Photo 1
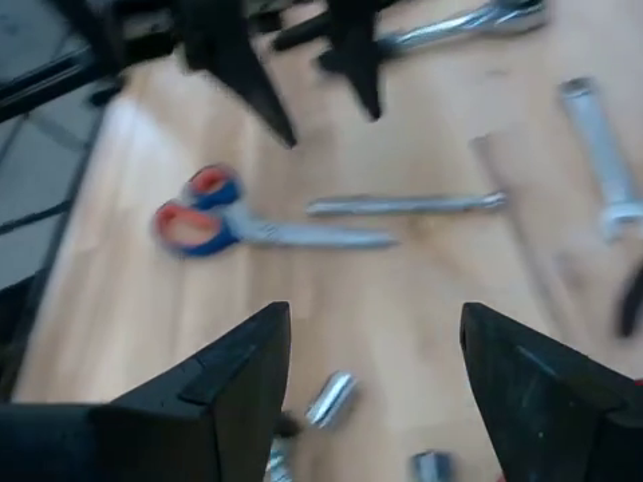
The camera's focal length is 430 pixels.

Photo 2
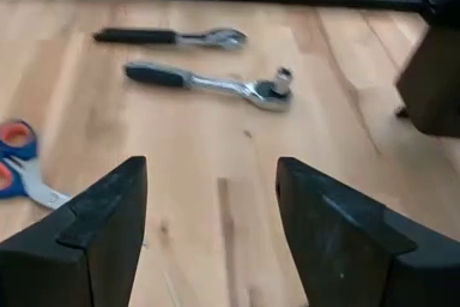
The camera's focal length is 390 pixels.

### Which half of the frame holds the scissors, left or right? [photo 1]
left

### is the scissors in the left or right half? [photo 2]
left

